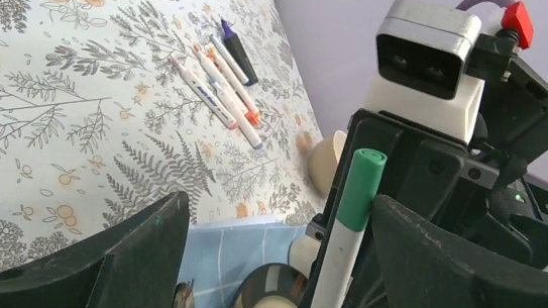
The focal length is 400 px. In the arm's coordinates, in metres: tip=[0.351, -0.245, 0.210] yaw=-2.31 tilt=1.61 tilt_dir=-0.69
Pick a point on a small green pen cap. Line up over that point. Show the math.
Small green pen cap: at (365, 170)
Going straight down, the gripper lands at: (6, 307)
Gap right in the picture: about 0.007 m
Gap up in the picture: about 0.005 m
Picture right, in the arm's axes = (cos(yaw), sin(yaw)) = (cos(-2.31), sin(-2.31)) = (-0.674, -0.739)
Picture up, in the arm's axes = (-sin(yaw), cos(yaw)) = (0.739, -0.674)
Move = gap right * picture right + gap up * picture up = 0.007 * (-0.674, -0.739) + 0.005 * (0.739, -0.674) = (-0.001, -0.009) m
Target = tip + move = (0.351, -0.245) + (-0.001, -0.009) = (0.350, -0.254) m
Length of the move = sqrt((-0.001)^2 + (-0.009)^2) = 0.009 m
Already lined up (within 0.02 m)? 0.009 < 0.02, so yes
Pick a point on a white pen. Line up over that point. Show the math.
White pen: at (191, 79)
Going straight down, the gripper lands at: (6, 307)
Gap right in the picture: about 0.064 m
Gap up in the picture: about 0.275 m
Picture right, in the arm's axes = (cos(yaw), sin(yaw)) = (cos(-2.31), sin(-2.31)) = (-0.674, -0.739)
Picture up, in the arm's axes = (-sin(yaw), cos(yaw)) = (0.739, -0.674)
Move = gap right * picture right + gap up * picture up = 0.064 * (-0.674, -0.739) + 0.275 * (0.739, -0.674) = (0.160, -0.233) m
Target = tip + move = (0.351, -0.245) + (0.160, -0.233) = (0.511, -0.478) m
Length of the move = sqrt(0.160^2 + (-0.233)^2) = 0.283 m
Already lined up (within 0.02 m)? 0.283 >= 0.02, so no
